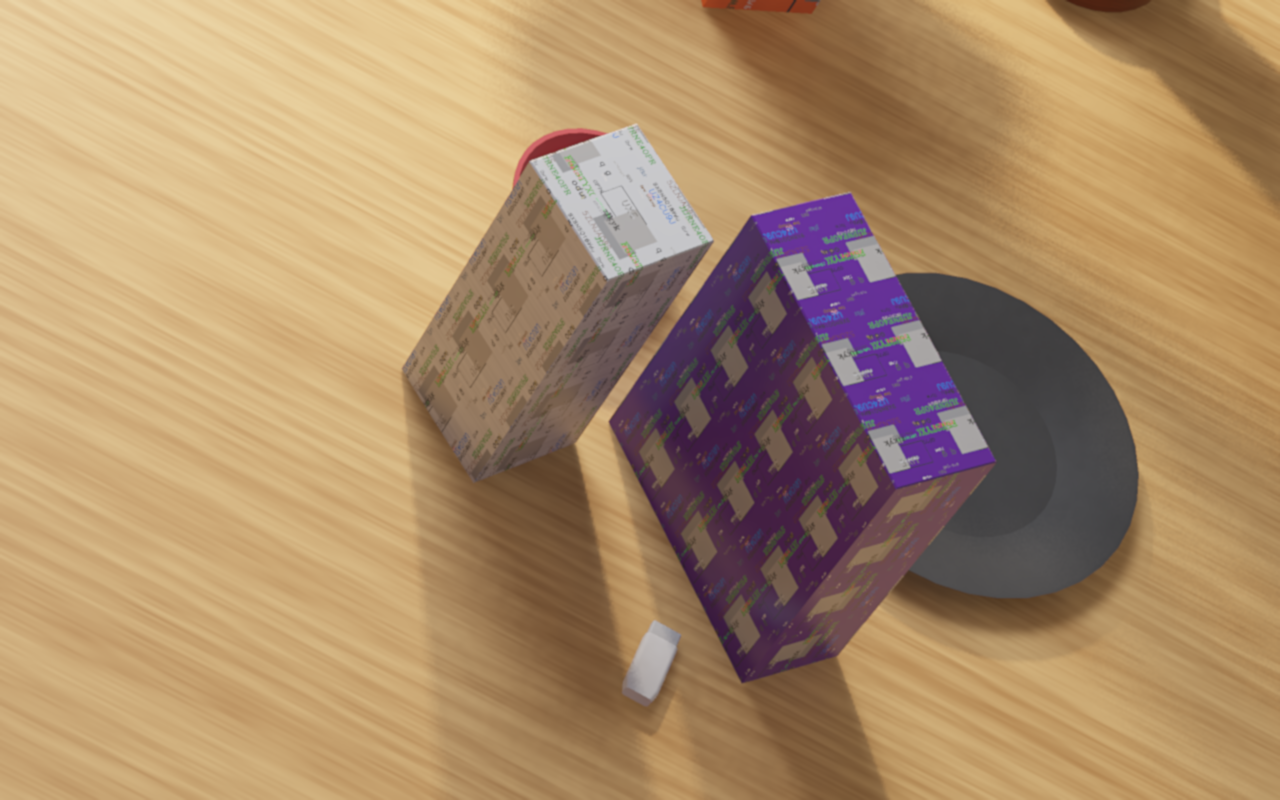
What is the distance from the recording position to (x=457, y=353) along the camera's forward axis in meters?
2.673

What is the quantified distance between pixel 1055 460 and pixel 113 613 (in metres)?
0.578

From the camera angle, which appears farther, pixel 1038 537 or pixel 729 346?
pixel 1038 537

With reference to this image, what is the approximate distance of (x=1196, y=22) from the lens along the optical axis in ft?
10.098

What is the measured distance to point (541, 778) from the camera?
2.619 m

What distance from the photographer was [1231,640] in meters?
2.835

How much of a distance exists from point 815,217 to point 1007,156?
1.254 ft

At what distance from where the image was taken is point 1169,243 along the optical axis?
297.5 cm

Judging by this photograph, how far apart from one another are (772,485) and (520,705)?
17.5 cm

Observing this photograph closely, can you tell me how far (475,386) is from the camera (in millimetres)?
2669

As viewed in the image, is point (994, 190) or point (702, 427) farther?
point (994, 190)

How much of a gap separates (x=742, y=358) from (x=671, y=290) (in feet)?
0.177

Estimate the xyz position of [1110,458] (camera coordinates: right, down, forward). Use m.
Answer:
(0.266, 0.033, 2.855)

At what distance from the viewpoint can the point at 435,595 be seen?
8.709 ft

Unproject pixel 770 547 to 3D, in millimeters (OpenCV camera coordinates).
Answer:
(68, 77, 2643)

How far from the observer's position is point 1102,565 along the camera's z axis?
110.56 inches
